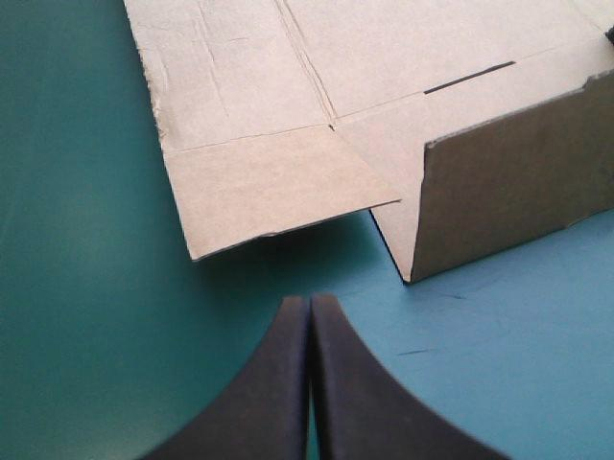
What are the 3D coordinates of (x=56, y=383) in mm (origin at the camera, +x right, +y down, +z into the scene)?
(-118, 85, 230)

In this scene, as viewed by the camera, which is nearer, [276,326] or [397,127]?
[276,326]

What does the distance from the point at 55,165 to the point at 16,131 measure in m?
0.04

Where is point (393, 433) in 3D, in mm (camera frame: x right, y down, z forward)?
(12, 30, 63)

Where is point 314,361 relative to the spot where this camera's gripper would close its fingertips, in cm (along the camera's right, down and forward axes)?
(0.1, 0.0, -2.4)

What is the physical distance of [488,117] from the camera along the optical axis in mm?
275

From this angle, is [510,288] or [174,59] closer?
[510,288]

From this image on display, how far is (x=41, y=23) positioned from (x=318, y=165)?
244mm

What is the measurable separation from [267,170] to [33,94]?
0.18 m

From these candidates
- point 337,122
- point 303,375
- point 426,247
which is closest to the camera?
point 303,375

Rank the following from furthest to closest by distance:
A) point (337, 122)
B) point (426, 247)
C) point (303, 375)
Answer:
point (337, 122) > point (426, 247) > point (303, 375)

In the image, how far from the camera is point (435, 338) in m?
0.22

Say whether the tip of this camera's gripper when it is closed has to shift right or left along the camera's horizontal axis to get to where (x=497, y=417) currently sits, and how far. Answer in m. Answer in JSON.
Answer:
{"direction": "right", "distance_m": 0.082}

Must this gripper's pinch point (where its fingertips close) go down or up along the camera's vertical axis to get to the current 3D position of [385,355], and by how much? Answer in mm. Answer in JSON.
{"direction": "down", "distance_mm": 38}

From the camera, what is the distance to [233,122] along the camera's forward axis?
0.29 metres

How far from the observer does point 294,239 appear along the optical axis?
0.25 metres

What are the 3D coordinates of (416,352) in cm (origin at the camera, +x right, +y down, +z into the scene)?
(5.3, 6.8, 22.2)

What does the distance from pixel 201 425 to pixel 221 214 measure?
0.15 m

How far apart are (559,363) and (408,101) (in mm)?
161

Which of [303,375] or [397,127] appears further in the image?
[397,127]

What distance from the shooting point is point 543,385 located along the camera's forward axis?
21.2 cm

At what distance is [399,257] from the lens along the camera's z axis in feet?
0.80

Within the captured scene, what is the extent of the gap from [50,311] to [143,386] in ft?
0.22

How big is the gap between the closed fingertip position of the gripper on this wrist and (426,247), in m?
0.11

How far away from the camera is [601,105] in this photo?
17.5 cm

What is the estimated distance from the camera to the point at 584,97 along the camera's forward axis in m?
0.17

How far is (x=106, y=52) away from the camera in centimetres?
32.5
